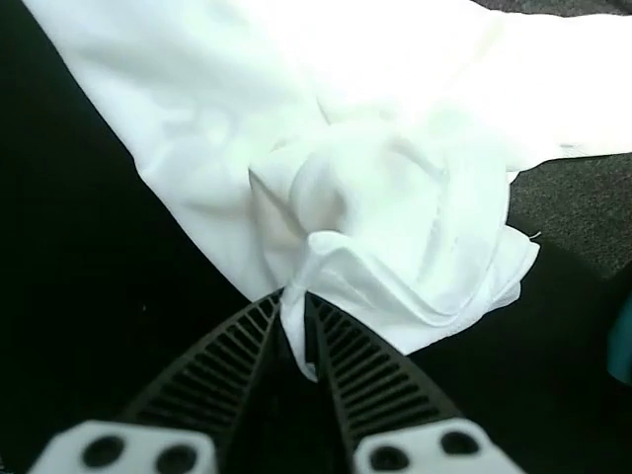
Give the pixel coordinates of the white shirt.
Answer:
(375,178)

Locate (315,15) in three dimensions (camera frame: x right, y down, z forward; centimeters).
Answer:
(0.2, -8.2, 17.1)

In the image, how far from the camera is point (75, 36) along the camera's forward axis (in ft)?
0.56

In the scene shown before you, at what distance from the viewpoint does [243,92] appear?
0.578 feet

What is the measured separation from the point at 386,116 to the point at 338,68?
2.6cm

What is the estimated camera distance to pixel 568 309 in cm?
23.0

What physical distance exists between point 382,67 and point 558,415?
21.5 centimetres

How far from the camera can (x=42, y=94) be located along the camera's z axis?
0.21 meters

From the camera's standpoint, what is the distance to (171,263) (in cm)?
22.6

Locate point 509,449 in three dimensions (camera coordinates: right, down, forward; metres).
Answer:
(0.115, 0.128, 0.262)

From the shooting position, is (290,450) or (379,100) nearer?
(379,100)

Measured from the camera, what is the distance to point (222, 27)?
6.60 inches

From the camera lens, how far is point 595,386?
0.24 m

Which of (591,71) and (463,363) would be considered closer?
(591,71)

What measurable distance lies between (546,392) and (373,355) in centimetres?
19.6

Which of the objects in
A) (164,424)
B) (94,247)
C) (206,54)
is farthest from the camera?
(94,247)

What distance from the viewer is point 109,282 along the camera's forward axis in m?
0.23

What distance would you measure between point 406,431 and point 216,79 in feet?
0.47
